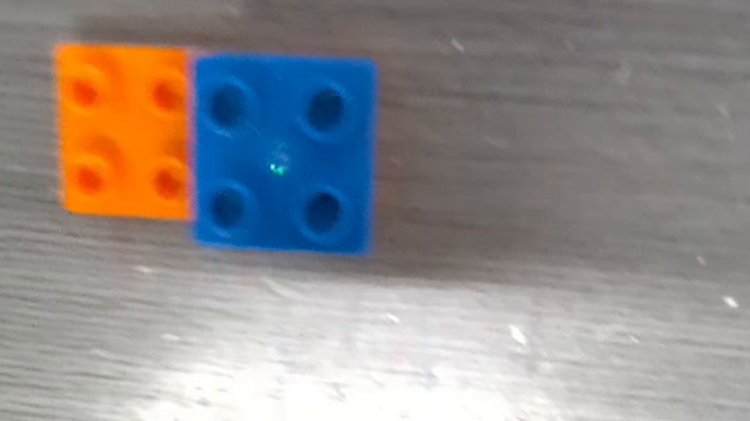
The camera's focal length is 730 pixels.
Q1. Could a parallel gripper set to 4.5 cm close around the blue square at column 287, row 152? Yes or no?
A1. Yes.

Q2. Estimate how far the orange square at column 124, row 131 lies from the blue square at column 287, row 152 in the physical scene.
A2. Around 3.9 cm, point to point.

